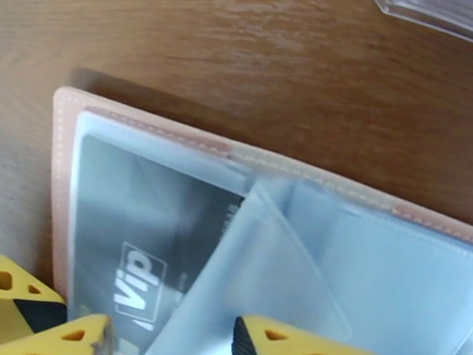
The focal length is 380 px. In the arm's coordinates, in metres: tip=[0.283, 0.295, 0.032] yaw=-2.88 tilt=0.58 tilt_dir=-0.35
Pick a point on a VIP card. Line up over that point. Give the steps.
VIP card: at (143, 230)
Going straight down, the gripper lands at: (199, 315)
Offset right in the image ~ -0.025 m
Offset up in the image ~ 0.016 m
Image right, in the arm's axes = (cos(yaw), sin(yaw)) = (cos(-2.88), sin(-2.88)) = (-0.966, -0.259)
Image up, in the arm's axes = (-sin(yaw), cos(yaw)) = (0.259, -0.966)
Move = offset right * image right + offset up * image up = -0.025 * (-0.966, -0.259) + 0.016 * (0.259, -0.966) = (0.028, -0.009) m
New position = tip + move = (0.283, 0.295) + (0.028, -0.009) = (0.311, 0.286) m
Distance to move = sqrt(0.028**2 + (-0.009)**2) = 0.029 m
Lined up before moving (within 0.02 m)? 0.029 >= 0.02, so no
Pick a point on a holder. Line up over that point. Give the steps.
Holder: at (65, 194)
Going straight down, the gripper lands at: (199, 315)
Offset right in the image ~ -0.062 m
Offset up in the image ~ 0.021 m
Image right, in the arm's axes = (cos(yaw), sin(yaw)) = (cos(-2.88), sin(-2.88)) = (-0.966, -0.259)
Image up, in the arm's axes = (-sin(yaw), cos(yaw)) = (0.259, -0.966)
Move = offset right * image right + offset up * image up = -0.062 * (-0.966, -0.259) + 0.021 * (0.259, -0.966) = (0.065, -0.004) m
New position = tip + move = (0.283, 0.295) + (0.065, -0.004) = (0.348, 0.291) m
Distance to move = sqrt(0.065**2 + (-0.004)**2) = 0.065 m
Lined up before moving (within 0.02 m)? 0.065 >= 0.02, so no
